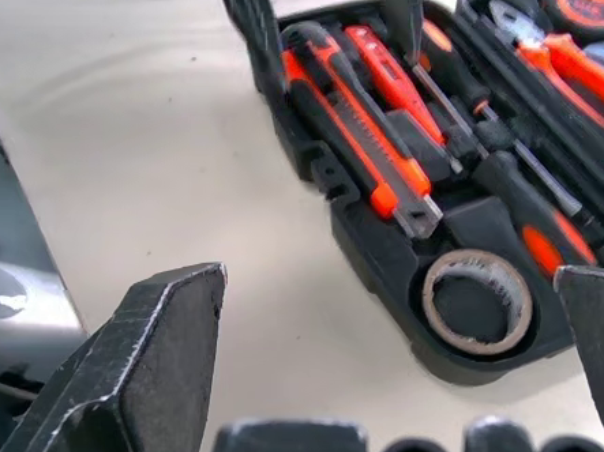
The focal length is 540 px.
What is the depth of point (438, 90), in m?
0.313
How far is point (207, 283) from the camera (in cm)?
9.6
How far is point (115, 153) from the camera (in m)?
0.283
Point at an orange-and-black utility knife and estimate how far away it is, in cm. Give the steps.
Pixel: (329, 97)
Opposite edges: (333, 147), (383, 114)
Span in pixels = sqrt((383 - 333)^2 + (147 - 114)^2) = 60 px
Physical span ≈ 3.3 cm
Distance from the camera = focal length * physical span / span in pixels = 540 * 3.3 / 60 = 29.7 cm
